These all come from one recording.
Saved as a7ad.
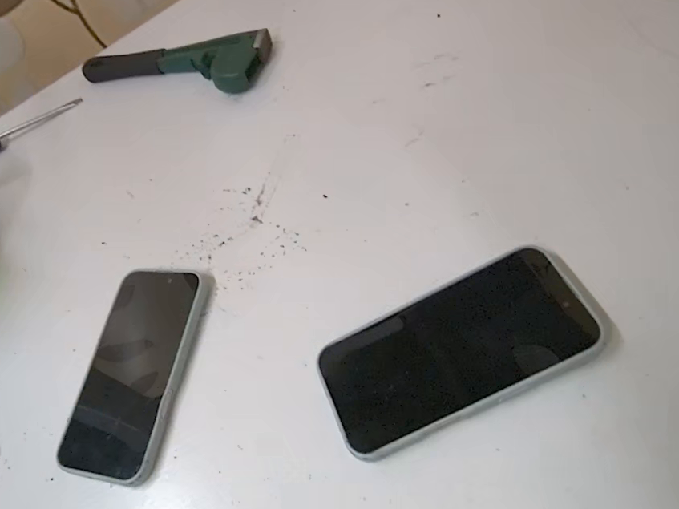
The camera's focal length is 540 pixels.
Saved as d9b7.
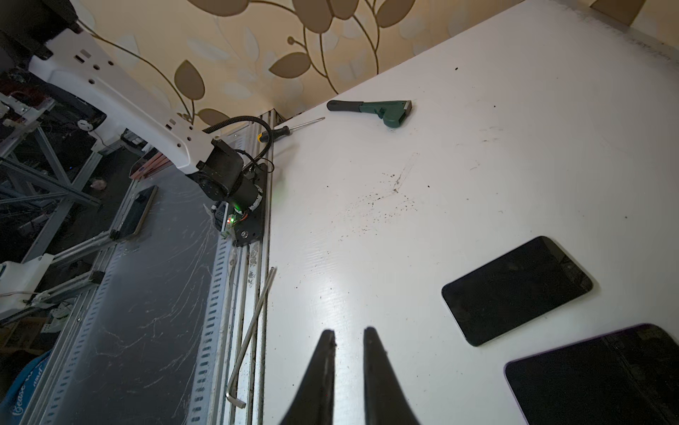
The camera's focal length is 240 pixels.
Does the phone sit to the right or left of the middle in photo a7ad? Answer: Right
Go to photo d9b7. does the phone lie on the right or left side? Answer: Right
